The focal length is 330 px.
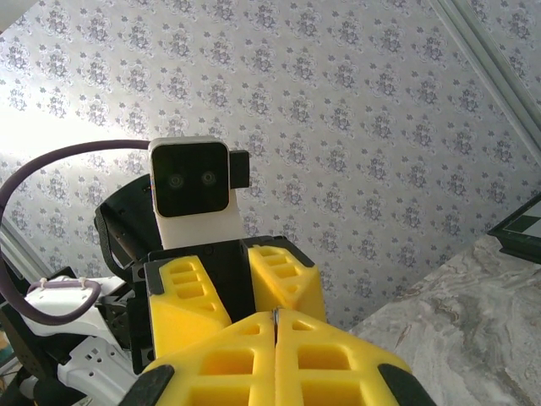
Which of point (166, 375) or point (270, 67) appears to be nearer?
point (166, 375)

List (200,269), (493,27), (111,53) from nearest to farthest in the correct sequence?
(200,269) → (493,27) → (111,53)

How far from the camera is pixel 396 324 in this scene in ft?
1.951

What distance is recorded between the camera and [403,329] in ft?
1.875

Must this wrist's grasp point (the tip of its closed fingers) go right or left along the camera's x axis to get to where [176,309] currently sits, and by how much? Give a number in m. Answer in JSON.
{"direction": "left", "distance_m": 0.035}

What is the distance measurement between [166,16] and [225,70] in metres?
0.164

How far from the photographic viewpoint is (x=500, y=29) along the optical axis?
606 millimetres

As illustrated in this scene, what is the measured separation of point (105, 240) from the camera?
10.27 inches

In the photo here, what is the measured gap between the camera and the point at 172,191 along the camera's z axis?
0.599 feet

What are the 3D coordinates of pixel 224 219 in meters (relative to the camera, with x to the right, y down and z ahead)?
(-0.028, 0.010, 0.197)

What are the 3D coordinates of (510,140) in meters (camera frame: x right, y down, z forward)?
(0.500, -0.131, 0.685)

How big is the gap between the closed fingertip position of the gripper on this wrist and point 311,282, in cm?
4.8

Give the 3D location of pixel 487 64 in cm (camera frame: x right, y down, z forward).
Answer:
(43.1, -27.7, 65.3)

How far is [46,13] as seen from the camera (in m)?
0.685

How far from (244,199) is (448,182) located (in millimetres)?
436

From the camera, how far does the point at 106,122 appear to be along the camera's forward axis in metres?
0.705

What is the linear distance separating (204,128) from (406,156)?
432mm

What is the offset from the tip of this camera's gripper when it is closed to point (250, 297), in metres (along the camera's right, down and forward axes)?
(-0.013, 0.019, 0.096)

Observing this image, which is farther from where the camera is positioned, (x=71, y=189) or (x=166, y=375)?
(x=71, y=189)

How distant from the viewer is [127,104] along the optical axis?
700 millimetres

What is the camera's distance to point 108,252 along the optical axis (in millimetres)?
268

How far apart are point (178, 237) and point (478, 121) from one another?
71.9 centimetres

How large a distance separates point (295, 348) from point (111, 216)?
213mm

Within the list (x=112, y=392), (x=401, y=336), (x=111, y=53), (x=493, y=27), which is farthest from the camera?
(x=111, y=53)

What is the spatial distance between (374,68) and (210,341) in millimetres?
716

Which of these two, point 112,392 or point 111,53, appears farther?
point 111,53

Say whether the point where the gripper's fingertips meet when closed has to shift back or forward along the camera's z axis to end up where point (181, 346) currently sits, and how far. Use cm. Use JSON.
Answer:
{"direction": "forward", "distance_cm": 2.3}
